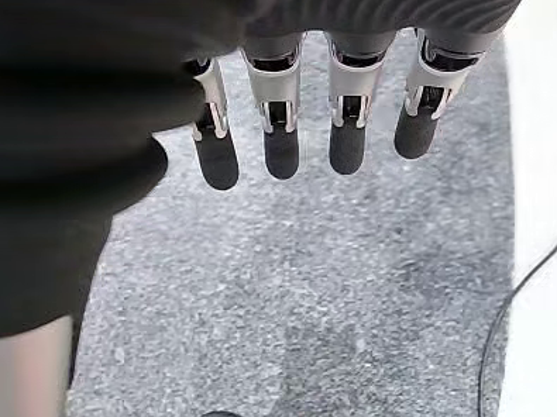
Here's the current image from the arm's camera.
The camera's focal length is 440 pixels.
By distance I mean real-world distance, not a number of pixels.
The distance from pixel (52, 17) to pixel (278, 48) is 8.7 cm.
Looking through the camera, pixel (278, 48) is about 12.8 cm away.
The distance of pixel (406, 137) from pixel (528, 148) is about 55.7 cm.
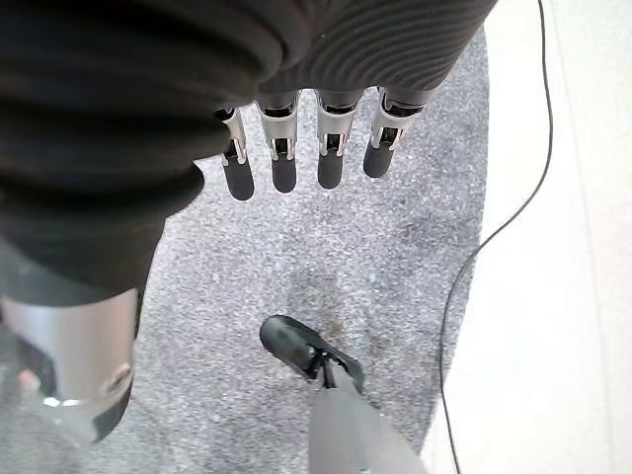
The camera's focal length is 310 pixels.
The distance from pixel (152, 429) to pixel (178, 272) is 27.5 cm.
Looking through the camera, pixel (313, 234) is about 60.2 cm away.
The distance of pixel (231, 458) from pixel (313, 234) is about 42.0 cm.
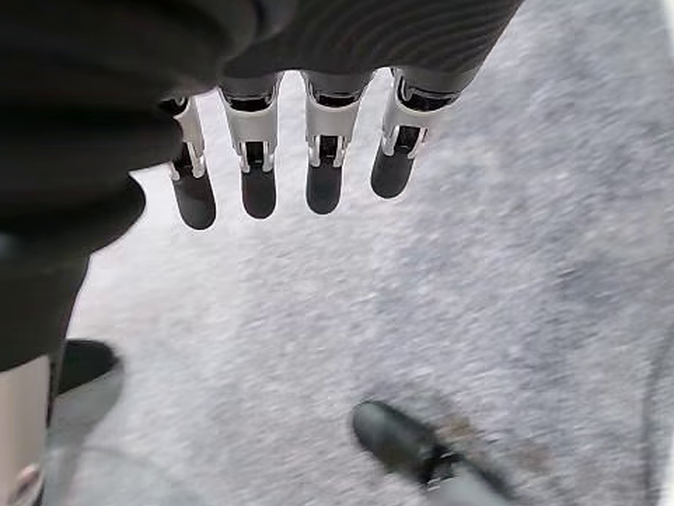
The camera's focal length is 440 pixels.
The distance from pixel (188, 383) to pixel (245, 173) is 55.7 cm.
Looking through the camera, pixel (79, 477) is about 61.4 cm away.
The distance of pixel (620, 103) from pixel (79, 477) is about 96.1 cm.
